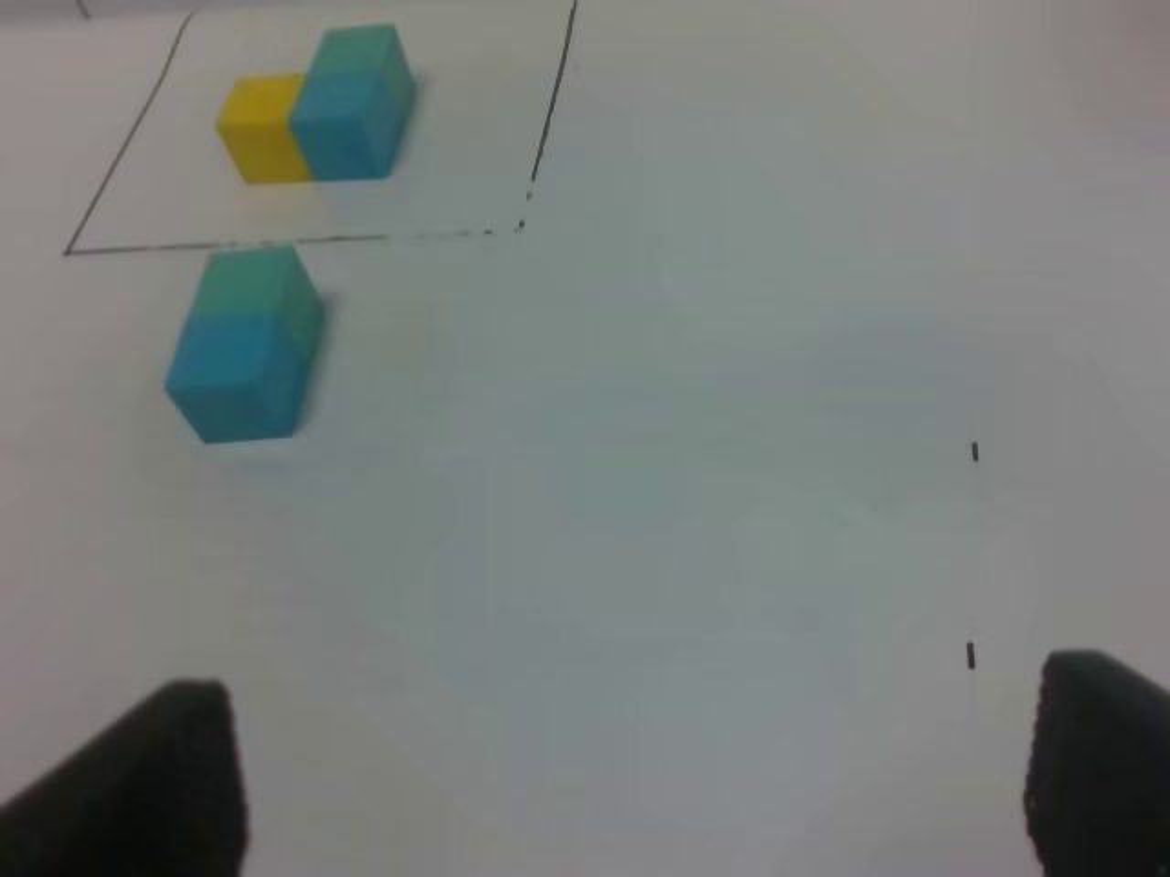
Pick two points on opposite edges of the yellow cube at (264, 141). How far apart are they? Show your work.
Actual size: about 5.4 cm
Endpoints: (259, 77), (267, 180)
Size in the image = sqrt((267 - 259)^2 + (180 - 77)^2) = 103 px
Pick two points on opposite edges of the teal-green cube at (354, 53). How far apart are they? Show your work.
Actual size: about 5.2 cm
Endpoints: (320, 40), (411, 77)
Size in the image = sqrt((411 - 320)^2 + (77 - 40)^2) = 98 px
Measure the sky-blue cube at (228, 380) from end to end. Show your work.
Actual size: about 5.9 cm
Endpoints: (167, 380), (306, 380)
Size in the image = 306 - 167 = 139 px
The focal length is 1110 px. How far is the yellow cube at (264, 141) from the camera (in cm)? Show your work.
Distance from the camera = focal length * actual size / size in the image = 1110 * 5.4 / 103 = 58.2 cm
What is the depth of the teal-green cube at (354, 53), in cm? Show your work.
Distance from the camera = focal length * actual size / size in the image = 1110 * 5.2 / 98 = 58.9 cm
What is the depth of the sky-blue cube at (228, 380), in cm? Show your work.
Distance from the camera = focal length * actual size / size in the image = 1110 * 5.9 / 139 = 47.1 cm
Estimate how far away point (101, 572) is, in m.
0.463
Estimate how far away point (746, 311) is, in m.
0.498
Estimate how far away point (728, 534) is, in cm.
42.9
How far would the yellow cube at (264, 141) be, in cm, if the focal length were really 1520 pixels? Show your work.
Distance from the camera = focal length * actual size / size in the image = 1520 * 5.4 / 103 = 79.7 cm
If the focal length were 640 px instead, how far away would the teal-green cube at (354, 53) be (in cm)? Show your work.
Distance from the camera = focal length * actual size / size in the image = 640 * 5.2 / 98 = 34.0 cm
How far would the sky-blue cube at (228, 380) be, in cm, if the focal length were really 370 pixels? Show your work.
Distance from the camera = focal length * actual size / size in the image = 370 * 5.9 / 139 = 15.7 cm
